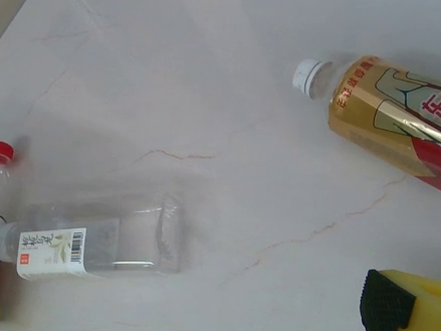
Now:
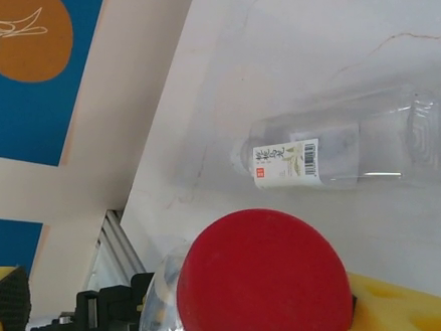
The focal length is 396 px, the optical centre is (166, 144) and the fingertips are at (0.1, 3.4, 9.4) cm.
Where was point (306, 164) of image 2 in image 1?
[73, 251]
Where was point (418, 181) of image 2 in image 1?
[162, 270]
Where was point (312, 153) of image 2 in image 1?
[80, 241]
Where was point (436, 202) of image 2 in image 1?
[174, 288]
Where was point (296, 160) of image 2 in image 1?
[64, 247]
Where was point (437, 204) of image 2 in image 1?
[175, 290]
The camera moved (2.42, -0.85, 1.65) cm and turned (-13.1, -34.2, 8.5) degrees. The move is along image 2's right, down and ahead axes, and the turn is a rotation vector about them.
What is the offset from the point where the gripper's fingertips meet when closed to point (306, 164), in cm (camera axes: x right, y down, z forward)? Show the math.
In image 1: (73, 251)
Lens distortion: small
Corrected for the turn = (73, 251) rotated by (13.1, 34.2, -8.5) degrees = (328, 153)
Disparity in x = 328 - 306 = 22 px
Pixels from centre = 328 - 166 = 162 px
Depth = (focal length * move right - pixels from centre * move ahead) / disparity = (396 * 2.42 - 162 * 1.65) / 22 = (958.32 - 267.3) / 22 = 691.02 / 22 = 31.4 cm
Right of the camera = (x - centre x) * depth / focal length = (306 - 166) * 31.4 / 396 = 11.1 cm
Down from the camera = (y - centre y) * depth / focal length = (164 - 144) * 31.4 / 396 = 1.6 cm
Offset = (right, down, depth) - fingertips = (11.1, 1.6, 31.4) - (0.1, 3.4, 9.4) = (11.0, -1.8, 22.0) cm
Would the fingertips close on that exact spot? no
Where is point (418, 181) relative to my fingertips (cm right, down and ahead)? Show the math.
In image 1: (162, 270)
Lens distortion: small, but there's too little parallax to triangulate reliably
Estimated depth ≈ 29.0 cm
Right of the camera ≈ 18.7 cm
Down from the camera ≈ 2.7 cm
Offset = (right, down, depth) - fingertips = (18.7, 2.7, 29.0) - (0.1, 3.4, 9.4) = (18.6, -0.7, 19.6) cm
Would the fingertips close on that exact spot? no
